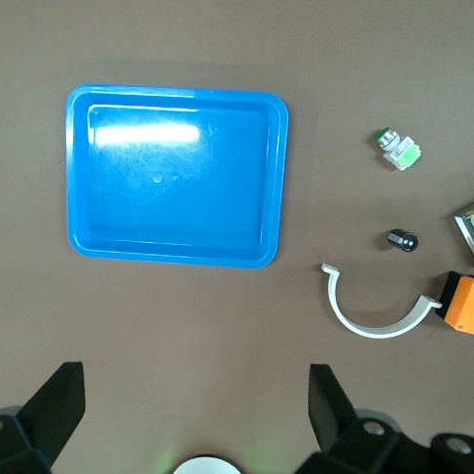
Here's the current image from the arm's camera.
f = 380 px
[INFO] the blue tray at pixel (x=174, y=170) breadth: 12.9 in
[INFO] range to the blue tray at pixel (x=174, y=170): 23.8 in
